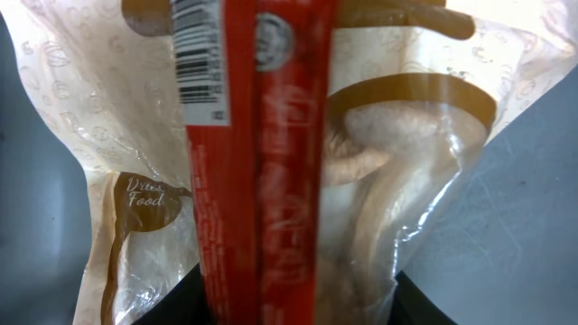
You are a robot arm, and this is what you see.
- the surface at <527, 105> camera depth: 8.7 centimetres
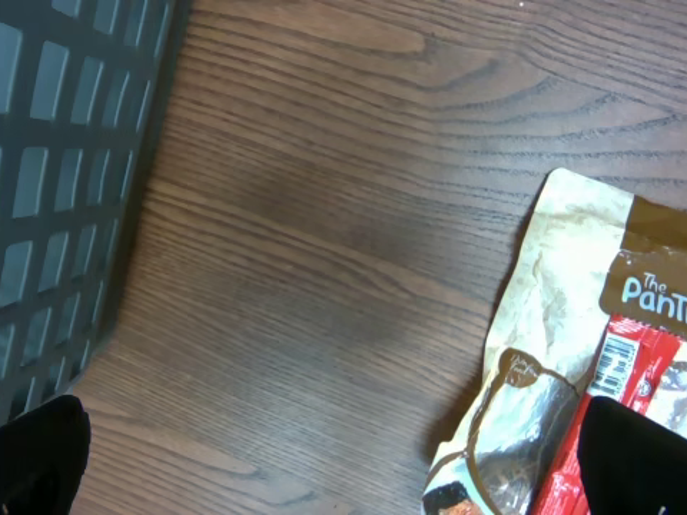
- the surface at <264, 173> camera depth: 27.3 centimetres
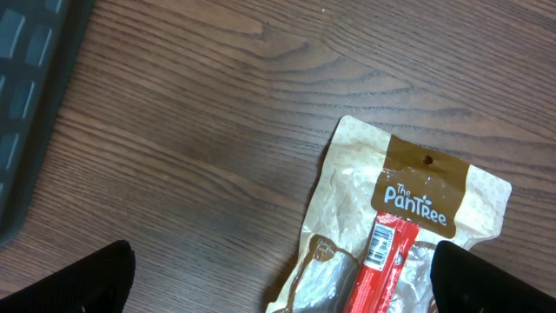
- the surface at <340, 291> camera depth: 22.5 centimetres
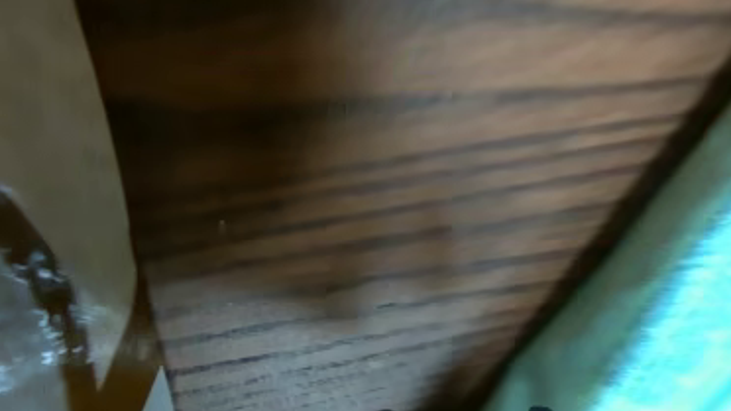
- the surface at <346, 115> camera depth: 9.6 centimetres
